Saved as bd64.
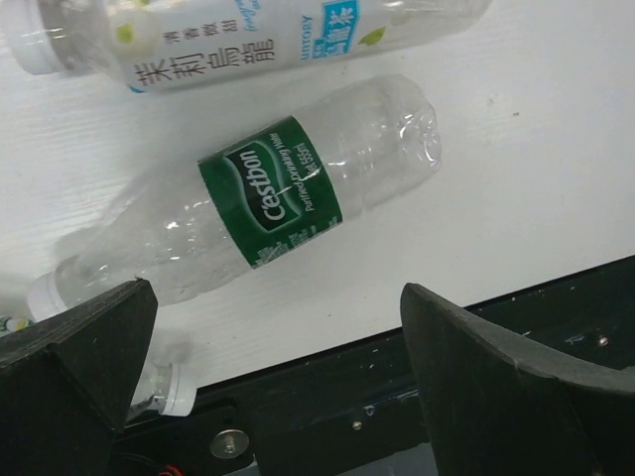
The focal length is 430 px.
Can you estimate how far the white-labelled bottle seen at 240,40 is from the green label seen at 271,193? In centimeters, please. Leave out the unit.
6.7

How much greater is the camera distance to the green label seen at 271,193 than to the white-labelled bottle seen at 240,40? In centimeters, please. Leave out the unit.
2.7

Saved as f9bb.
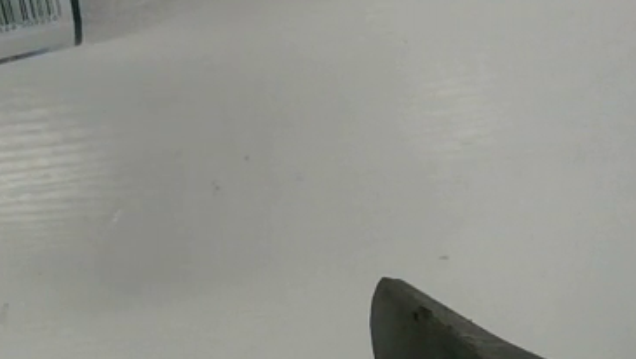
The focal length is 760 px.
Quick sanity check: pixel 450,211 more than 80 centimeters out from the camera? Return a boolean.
False

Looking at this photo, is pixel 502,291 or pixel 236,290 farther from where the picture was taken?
pixel 502,291

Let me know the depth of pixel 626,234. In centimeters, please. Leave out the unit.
42.8

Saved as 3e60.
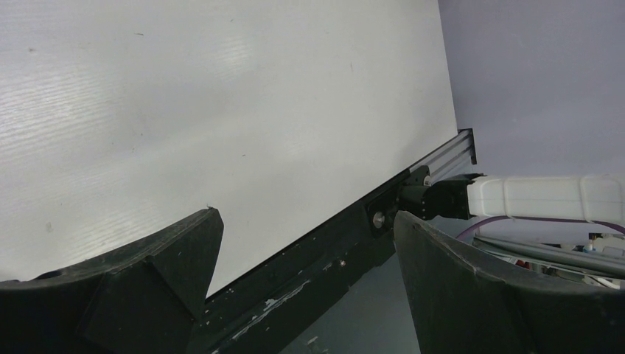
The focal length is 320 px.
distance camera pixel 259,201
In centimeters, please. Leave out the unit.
42.8

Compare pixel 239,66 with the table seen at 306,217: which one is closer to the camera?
pixel 239,66

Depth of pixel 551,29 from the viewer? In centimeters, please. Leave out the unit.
60.6

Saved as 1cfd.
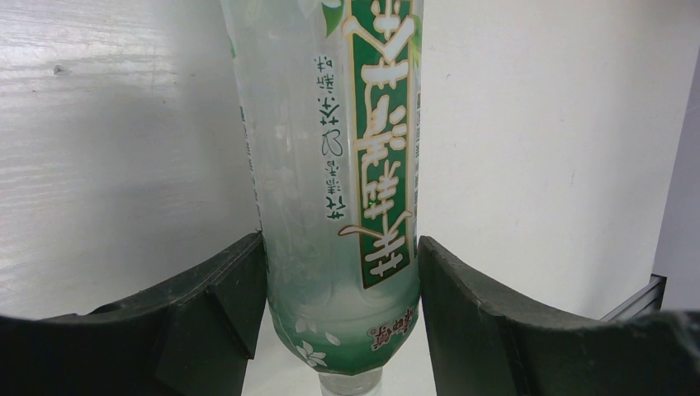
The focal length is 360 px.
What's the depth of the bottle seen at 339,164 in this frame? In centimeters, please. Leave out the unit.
9.9

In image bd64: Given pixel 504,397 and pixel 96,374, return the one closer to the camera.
pixel 504,397

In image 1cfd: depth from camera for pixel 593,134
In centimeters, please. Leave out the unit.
37.5

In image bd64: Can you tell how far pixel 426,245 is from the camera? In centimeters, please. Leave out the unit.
31.6

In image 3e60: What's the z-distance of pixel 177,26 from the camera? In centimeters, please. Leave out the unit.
35.0

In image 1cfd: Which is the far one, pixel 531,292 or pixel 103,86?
pixel 531,292

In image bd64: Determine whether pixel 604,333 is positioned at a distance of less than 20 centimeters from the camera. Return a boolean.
False

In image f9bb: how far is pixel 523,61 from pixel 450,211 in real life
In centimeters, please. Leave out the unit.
7.5

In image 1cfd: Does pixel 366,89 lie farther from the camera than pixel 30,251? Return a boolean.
False

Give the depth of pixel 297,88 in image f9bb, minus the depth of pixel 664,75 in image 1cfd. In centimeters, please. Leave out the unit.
-13.7

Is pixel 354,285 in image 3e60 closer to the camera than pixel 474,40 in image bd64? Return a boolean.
False

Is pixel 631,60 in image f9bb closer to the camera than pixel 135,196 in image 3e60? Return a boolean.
False

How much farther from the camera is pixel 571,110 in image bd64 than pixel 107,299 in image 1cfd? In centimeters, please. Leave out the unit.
15.3

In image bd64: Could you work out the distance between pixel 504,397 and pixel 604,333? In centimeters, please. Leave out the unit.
40.7

